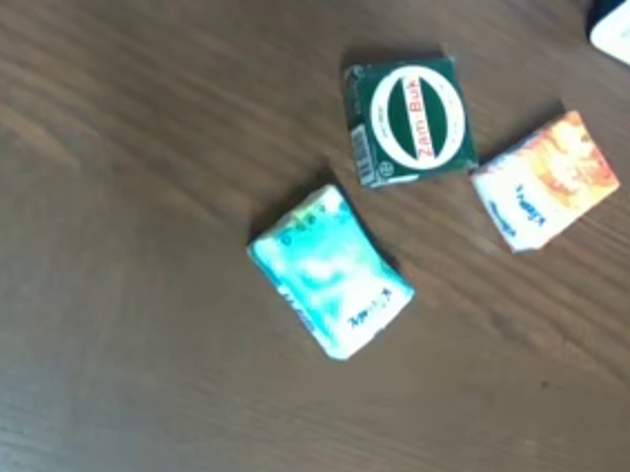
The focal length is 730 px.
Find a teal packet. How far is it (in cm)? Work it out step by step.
Location: (332, 270)
Opposite edges: (287, 211), (380, 330)
Size in pixels = √((380 - 287)² + (330 - 211)²) = 151 px
Real size ≈ 7.7 cm
Distance from the camera = focal length · real size / size in pixels = 730 · 7.7 / 151 = 37.2 cm
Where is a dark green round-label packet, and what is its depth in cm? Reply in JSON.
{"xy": [406, 121], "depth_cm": 39.0}
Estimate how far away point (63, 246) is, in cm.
35.2
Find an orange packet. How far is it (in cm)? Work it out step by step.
Location: (546, 181)
Opposite edges: (490, 219), (600, 149)
Size in pixels = √((600 - 490)² + (219 - 149)²) = 130 px
Real size ≈ 7.9 cm
Distance from the camera = focal length · real size / size in pixels = 730 · 7.9 / 130 = 44.4 cm
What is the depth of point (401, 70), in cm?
39.1
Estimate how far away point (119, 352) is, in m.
0.356
